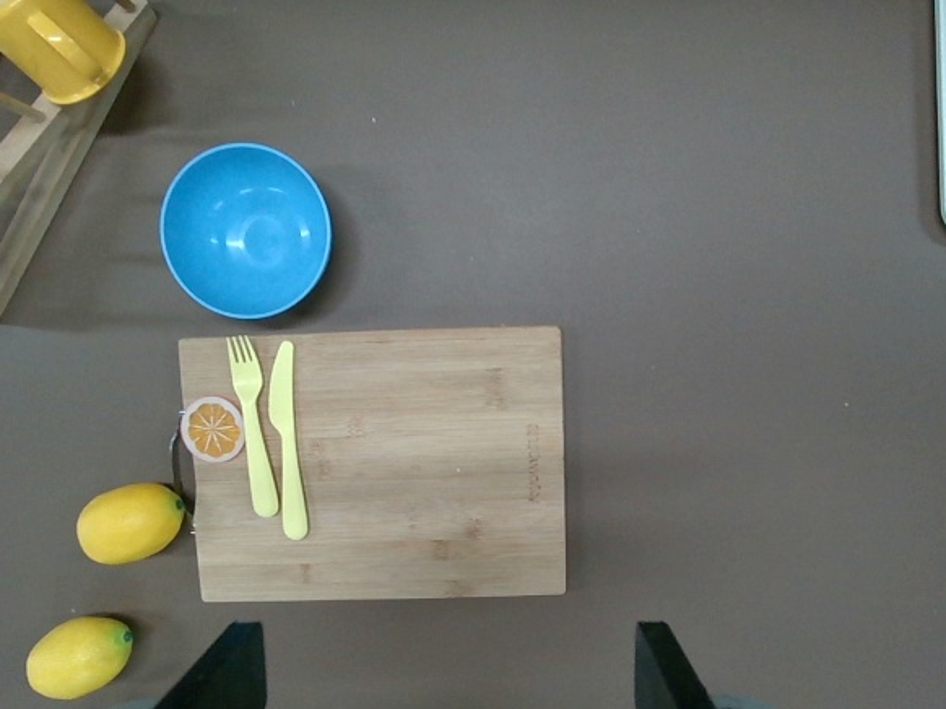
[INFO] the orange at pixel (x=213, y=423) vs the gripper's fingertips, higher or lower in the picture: higher
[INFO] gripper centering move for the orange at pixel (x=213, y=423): 23.1 cm left, 0.6 cm up
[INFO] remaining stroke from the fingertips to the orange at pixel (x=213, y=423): 38.1 cm
